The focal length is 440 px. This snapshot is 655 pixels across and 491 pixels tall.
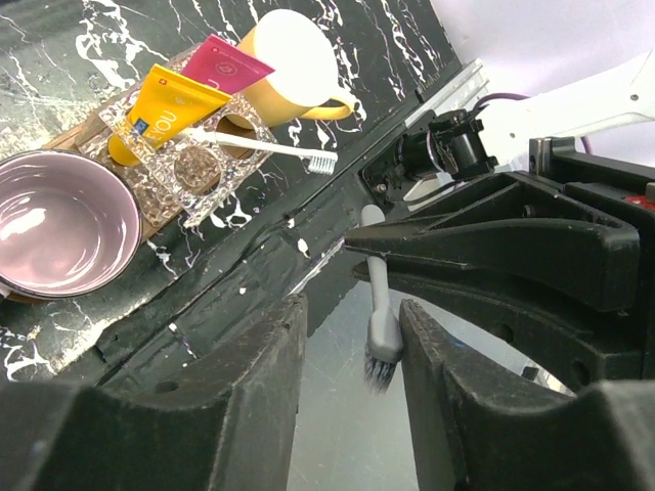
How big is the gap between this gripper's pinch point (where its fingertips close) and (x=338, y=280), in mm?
394

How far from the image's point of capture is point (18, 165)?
267 mm

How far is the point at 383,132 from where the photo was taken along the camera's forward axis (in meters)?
0.619

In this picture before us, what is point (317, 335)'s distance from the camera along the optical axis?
1.694 feet

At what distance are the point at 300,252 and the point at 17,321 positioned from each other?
0.880 feet

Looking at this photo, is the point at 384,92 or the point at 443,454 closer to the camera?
the point at 443,454

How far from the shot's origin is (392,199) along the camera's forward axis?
1.992 ft

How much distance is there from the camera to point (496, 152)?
1.605 ft

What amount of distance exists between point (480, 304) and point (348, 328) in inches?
15.56

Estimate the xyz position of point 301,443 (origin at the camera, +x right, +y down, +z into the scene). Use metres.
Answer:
(-0.028, 0.220, 0.489)

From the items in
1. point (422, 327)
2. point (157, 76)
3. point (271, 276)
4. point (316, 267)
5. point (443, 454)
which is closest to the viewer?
point (443, 454)

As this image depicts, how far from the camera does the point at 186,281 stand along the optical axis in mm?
432

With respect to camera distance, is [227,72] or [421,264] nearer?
[421,264]

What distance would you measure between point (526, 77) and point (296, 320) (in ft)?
2.563

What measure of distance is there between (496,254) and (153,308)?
34.2 cm

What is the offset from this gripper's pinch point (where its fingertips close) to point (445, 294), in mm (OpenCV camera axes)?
(38, 0, 21)

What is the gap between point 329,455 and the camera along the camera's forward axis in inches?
20.14

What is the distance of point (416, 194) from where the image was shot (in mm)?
634

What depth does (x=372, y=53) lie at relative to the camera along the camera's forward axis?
617 mm

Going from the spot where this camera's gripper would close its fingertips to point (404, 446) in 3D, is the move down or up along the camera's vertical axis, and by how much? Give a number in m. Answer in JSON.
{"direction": "down", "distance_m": 0.253}

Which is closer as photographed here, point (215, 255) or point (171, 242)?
point (171, 242)

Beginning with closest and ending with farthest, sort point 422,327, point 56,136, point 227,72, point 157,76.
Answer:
point 422,327, point 157,76, point 227,72, point 56,136

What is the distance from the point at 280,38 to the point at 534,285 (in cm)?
30.0

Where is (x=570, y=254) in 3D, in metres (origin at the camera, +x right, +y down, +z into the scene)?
(0.070, 0.003, 0.122)

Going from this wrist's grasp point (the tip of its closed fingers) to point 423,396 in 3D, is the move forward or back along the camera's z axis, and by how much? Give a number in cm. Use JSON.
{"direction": "back", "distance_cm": 5.9}

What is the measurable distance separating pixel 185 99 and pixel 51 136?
6.63 inches

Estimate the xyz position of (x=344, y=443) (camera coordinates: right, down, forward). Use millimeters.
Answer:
(21, 237, 526)
